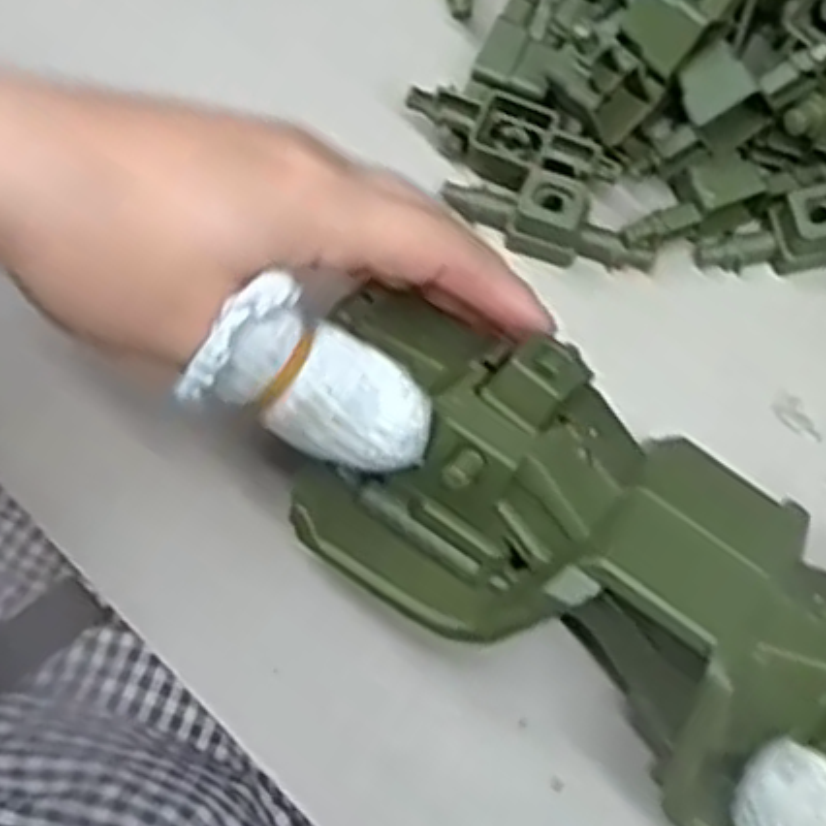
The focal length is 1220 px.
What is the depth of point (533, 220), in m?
0.362
